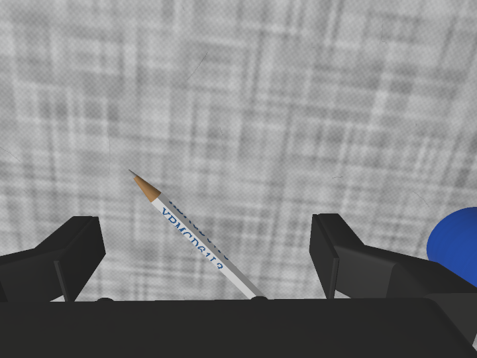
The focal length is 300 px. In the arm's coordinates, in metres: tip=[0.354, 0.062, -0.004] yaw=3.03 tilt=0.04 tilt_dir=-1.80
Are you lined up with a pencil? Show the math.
Pencil: at (197, 237)
Where the gripper would land: (210, 212)
Gap right in the picture ~ -0.006 m
Gap up in the picture ~ -0.009 m
Picture right, in the arm's axes = (cos(yaw), sin(yaw)) = (cos(3.03), sin(3.03)) = (-0.994, 0.111)
Picture up, in the arm's axes = (-sin(yaw), cos(yaw)) = (-0.111, -0.994)
Move = gap right * picture right + gap up * picture up = -0.006 * (-0.994, 0.111) + (-0.009) * (-0.111, -0.994) = (0.007, 0.008) m
Goal = tip + move = (0.354, 0.062) + (0.007, 0.008) = (0.361, 0.070) m
Distance to move = sqrt(0.007**2 + 0.008**2) = 0.011 m
Lined up (within 0.02 m)? 0.011 < 0.02, so yes
